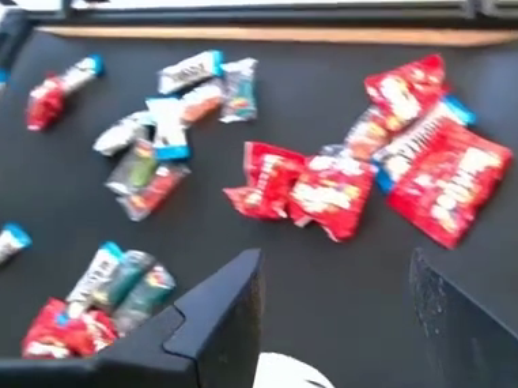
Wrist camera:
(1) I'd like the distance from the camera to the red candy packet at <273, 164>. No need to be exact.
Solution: 402 mm
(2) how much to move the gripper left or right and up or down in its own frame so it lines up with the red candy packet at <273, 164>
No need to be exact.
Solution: Left: 37 mm and down: 63 mm
